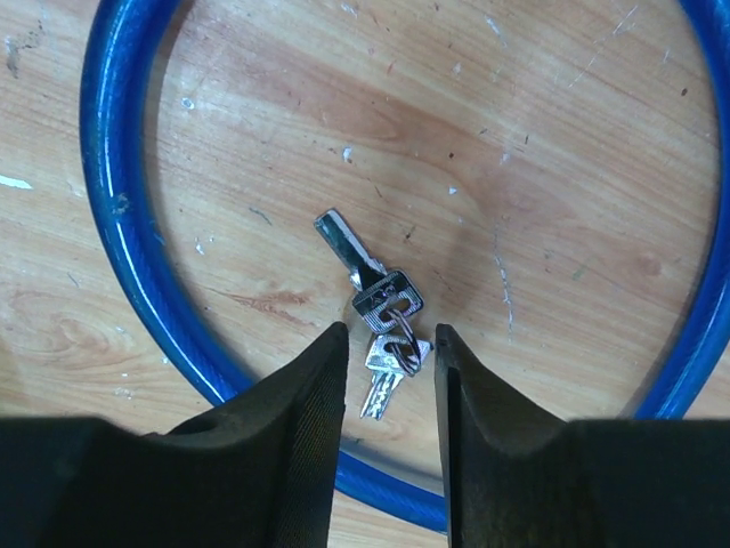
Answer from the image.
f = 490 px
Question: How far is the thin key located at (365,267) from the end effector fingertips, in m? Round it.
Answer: 0.02 m

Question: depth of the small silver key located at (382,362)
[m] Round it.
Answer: 0.16 m

